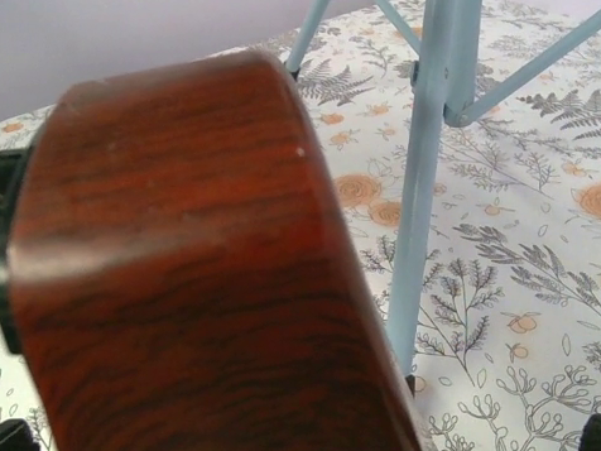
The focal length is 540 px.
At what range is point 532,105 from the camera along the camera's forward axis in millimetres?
466

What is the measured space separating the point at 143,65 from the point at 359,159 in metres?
0.373

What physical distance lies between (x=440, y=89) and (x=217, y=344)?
0.694 feet

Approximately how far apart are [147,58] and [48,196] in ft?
2.245

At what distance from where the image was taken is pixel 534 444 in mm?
224

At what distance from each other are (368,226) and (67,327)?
0.325 meters

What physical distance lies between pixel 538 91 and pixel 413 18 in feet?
0.816

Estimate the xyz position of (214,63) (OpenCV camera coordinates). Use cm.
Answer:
(-0.9, -1.7, 5.7)

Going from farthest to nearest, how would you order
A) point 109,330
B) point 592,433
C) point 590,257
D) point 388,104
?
point 388,104 > point 590,257 > point 592,433 > point 109,330

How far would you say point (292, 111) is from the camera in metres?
0.048

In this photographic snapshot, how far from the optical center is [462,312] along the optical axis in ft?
0.944

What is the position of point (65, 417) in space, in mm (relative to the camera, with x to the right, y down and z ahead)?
(-19, 16, 43)

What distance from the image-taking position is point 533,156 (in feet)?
1.316

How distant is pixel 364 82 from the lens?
543 mm

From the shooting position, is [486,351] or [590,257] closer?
[486,351]

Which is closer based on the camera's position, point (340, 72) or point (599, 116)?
point (599, 116)

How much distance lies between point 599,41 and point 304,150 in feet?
2.049

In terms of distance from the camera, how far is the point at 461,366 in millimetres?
260

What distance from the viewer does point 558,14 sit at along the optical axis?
630 millimetres

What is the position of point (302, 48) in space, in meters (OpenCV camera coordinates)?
(0.002, -0.160, 0.505)

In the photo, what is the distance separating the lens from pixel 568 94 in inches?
18.67

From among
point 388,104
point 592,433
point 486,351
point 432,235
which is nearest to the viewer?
point 592,433

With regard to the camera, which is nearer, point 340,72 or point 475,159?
point 475,159
